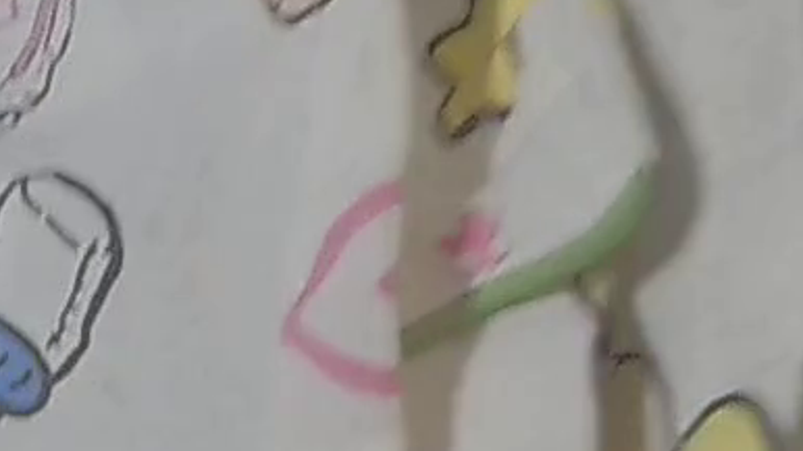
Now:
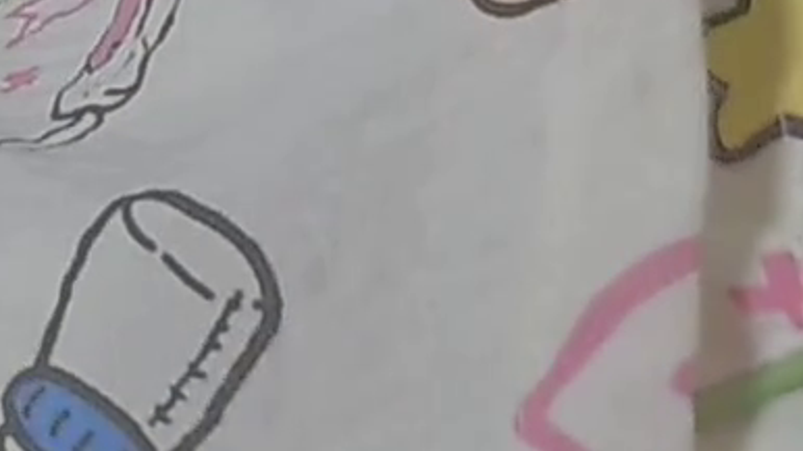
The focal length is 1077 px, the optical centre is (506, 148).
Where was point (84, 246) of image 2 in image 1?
out of view
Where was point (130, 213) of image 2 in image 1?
[26, 187]
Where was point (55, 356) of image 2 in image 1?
out of view
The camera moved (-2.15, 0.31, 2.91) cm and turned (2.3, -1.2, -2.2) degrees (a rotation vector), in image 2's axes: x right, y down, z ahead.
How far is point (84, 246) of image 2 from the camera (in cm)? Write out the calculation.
Same point in image 1: out of view, so can't triangulate
Depth ~ 13.1 cm
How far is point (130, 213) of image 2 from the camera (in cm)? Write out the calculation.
Same point in image 1: (26, 187)
Lens distortion: too large to triangulate
Depth ~ 13.0 cm
